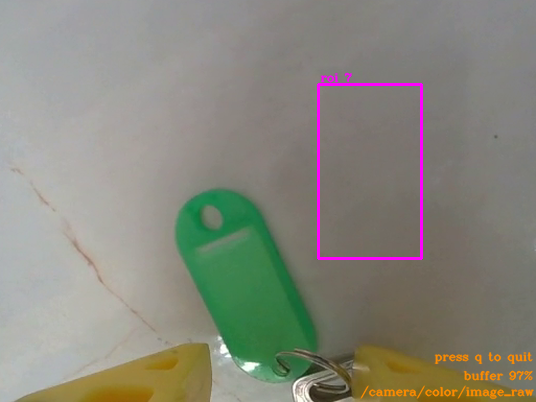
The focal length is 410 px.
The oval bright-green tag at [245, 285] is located 21 millimeters from the end effector's fingertips.
